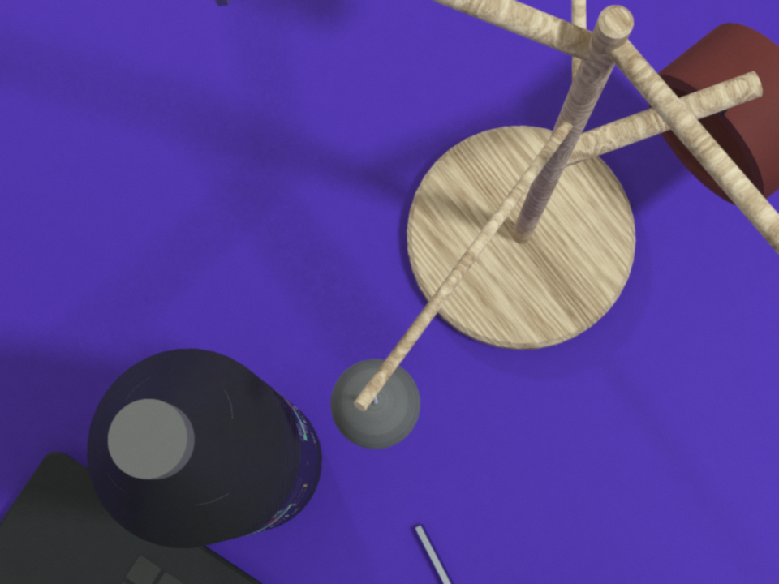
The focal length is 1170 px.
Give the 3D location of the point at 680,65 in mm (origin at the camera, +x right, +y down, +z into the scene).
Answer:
(159, -124, 642)

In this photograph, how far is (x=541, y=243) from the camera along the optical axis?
0.756 metres

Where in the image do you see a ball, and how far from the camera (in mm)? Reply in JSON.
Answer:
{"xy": [379, 416], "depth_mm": 500}

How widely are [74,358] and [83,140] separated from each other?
14.7cm

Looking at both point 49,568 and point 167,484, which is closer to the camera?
point 167,484

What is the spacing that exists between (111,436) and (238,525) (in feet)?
0.298

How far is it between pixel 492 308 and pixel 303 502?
172 mm

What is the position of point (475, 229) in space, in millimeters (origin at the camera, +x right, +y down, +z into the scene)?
(56, -41, 758)

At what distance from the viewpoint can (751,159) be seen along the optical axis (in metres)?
0.623

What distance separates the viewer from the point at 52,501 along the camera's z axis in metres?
0.734

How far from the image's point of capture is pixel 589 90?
469 millimetres

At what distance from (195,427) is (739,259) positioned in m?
0.437

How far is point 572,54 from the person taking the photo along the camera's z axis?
442mm

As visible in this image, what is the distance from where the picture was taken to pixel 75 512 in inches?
28.85

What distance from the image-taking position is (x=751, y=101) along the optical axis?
616mm

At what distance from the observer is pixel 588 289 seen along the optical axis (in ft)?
2.461

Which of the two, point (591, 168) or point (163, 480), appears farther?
point (591, 168)

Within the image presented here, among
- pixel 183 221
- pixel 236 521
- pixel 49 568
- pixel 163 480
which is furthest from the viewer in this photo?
pixel 183 221
